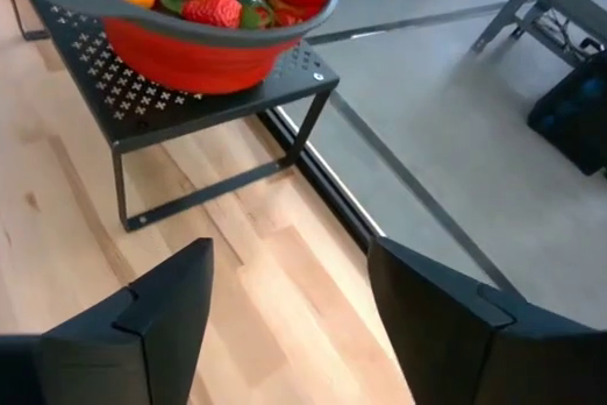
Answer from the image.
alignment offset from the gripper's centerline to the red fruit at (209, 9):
left 42 mm; up 78 mm
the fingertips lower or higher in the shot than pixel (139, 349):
higher
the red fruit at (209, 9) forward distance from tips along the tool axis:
147 mm
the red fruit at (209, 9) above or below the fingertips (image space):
above
